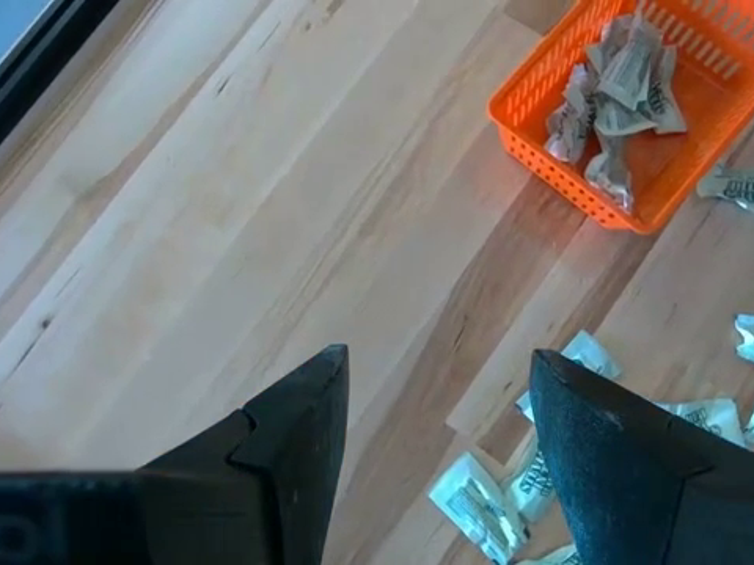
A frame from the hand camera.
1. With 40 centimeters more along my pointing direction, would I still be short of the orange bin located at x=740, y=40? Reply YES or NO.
NO
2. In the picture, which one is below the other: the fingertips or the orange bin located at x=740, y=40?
the fingertips
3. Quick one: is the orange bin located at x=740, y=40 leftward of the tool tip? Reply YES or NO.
NO
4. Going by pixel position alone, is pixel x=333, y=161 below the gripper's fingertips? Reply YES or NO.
NO
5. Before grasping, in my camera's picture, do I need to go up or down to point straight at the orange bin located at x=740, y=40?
up
